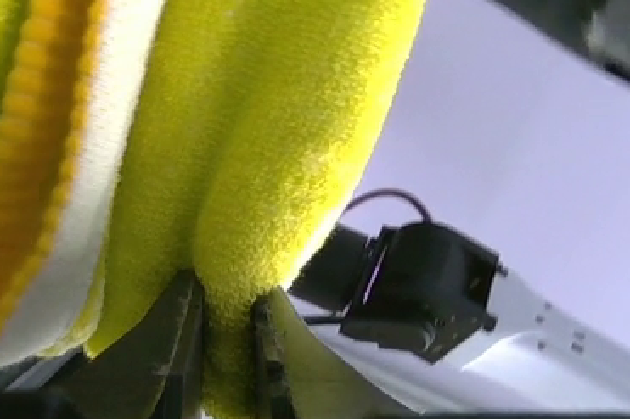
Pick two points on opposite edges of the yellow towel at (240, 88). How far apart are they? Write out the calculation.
Actual span ≈ 4.6 cm
Opposite edges: (150, 66), (381, 124)
Span in the image = √((381 − 150)² + (124 − 66)²) = 238 px
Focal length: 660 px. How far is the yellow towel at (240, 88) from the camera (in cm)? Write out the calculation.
Distance from the camera = focal length × actual span / span in the image = 660 × 4.6 / 238 = 12.8 cm
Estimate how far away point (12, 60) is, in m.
0.105
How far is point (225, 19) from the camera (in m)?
0.127
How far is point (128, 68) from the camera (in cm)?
11.6
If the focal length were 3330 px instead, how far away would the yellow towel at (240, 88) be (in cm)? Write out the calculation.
Distance from the camera = focal length × actual span / span in the image = 3330 × 4.6 / 238 = 64.4 cm
